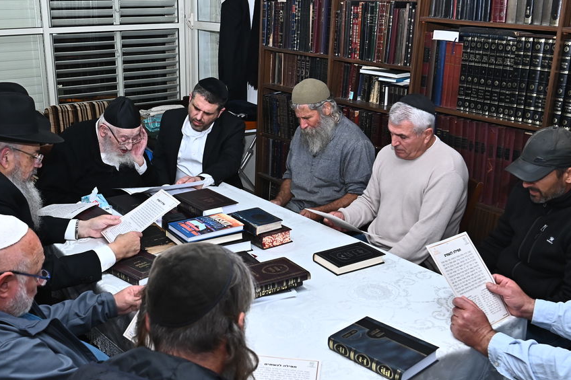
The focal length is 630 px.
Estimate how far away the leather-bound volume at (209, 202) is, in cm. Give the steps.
Edge pixels: (181, 211), (233, 199)
Physical size ≈ 24.1 cm
Apparent size = √((233 − 181)² + (211 − 199)²) = 53 px
Depth = focal length × physical size ÷ apparent size = 630 × 24.1 ÷ 53 = 286.5 cm
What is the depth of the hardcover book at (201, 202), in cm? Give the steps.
Edge pixels: (181, 212), (233, 200)
Physical size ≈ 24.3 cm
Apparent size = √((233 − 181)² + (212 − 200)²) = 53 px
Depth = focal length × physical size ÷ apparent size = 630 × 24.3 ÷ 53 = 288.8 cm
